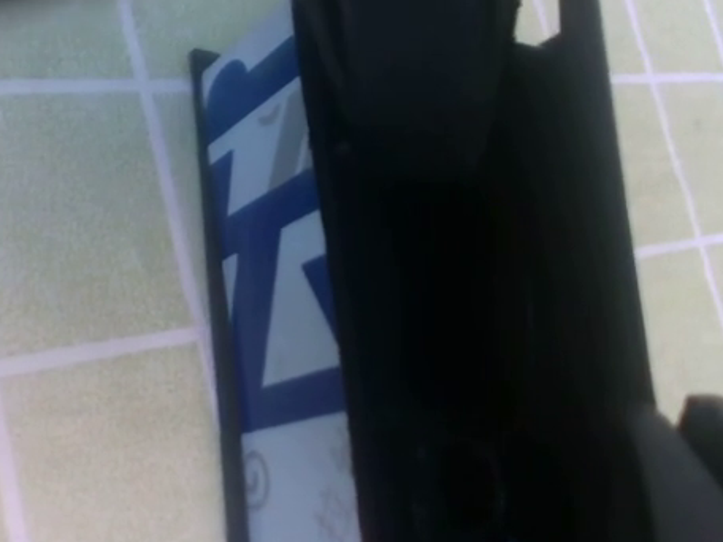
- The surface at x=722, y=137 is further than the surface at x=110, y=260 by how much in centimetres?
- The gap is 13.4 cm.
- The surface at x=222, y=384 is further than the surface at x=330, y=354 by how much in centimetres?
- The gap is 2.9 cm.
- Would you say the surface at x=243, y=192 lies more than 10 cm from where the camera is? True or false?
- True
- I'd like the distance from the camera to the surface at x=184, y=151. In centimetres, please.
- Roughly 18.1 cm from the viewpoint.
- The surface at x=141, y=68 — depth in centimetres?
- Roughly 18.0 cm from the viewpoint.
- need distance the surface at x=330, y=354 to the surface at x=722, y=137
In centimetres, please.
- approx 20.1 cm
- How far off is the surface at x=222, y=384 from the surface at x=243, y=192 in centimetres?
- Around 3.5 cm.
